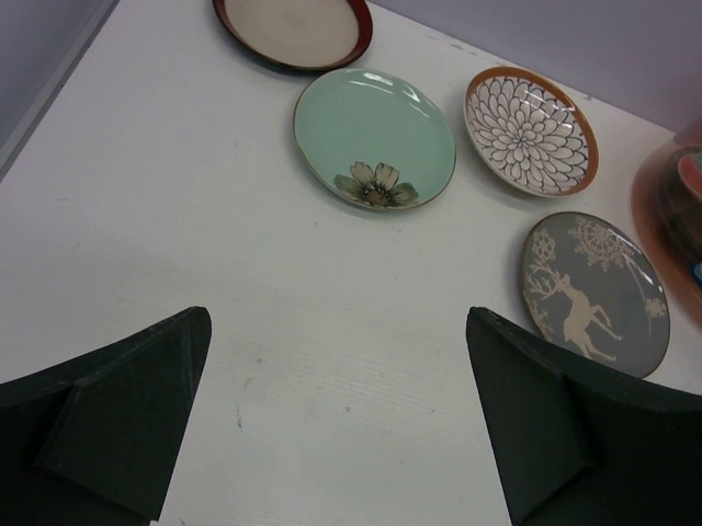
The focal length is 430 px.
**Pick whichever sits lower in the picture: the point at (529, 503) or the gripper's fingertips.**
The point at (529, 503)

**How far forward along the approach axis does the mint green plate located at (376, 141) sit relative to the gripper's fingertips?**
13.8 inches

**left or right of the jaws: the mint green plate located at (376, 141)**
Right

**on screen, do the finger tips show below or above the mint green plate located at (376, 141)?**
Below

